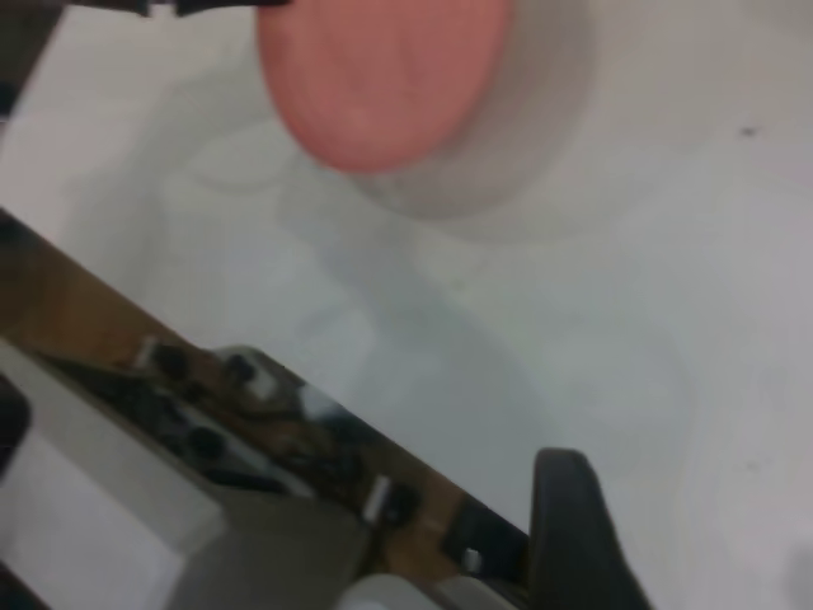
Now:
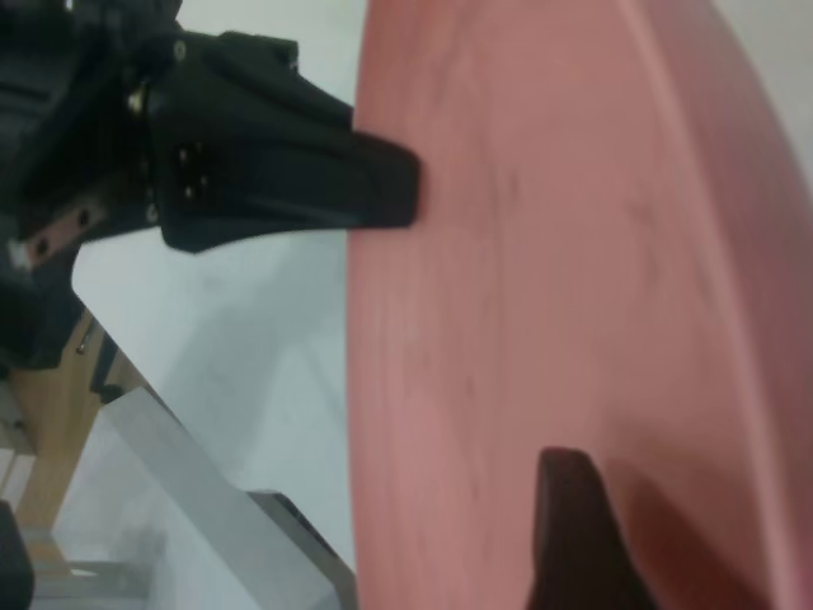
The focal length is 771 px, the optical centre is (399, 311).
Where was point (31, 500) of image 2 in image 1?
out of view
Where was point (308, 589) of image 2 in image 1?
[194, 514]
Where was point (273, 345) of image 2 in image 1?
[240, 235]
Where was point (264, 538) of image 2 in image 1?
[146, 473]
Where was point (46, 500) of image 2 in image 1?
out of view
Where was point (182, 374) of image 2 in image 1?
[139, 267]
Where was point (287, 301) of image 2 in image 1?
[254, 199]
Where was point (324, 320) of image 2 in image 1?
[292, 212]
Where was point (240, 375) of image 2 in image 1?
[206, 263]
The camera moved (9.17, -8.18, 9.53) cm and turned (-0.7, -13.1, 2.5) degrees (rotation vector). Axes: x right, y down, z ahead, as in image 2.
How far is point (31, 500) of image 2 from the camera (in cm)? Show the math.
In image 1: out of view, so can't triangulate
Estimated depth ≈ 261.1 cm
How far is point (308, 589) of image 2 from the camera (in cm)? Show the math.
In image 1: (194, 514)
Lens distortion: small
With the camera's turn undone = (194, 514) rotated by (0.7, 13.1, -2.5) degrees = (384, 502)
Parallax in y = 502 − 589 = -87 px
Pixels from centre = 502 − 311 = 191 px
Depth = (focal length × move down − pixels from centre × move ahead) ÷ parallax = (771 × (-8.18) − 191 × 9.53) ÷ (-87) = (-6306.78 − 1820.23) ÷ (-87) = -8127.01 ÷ (-87) = 93.4 cm
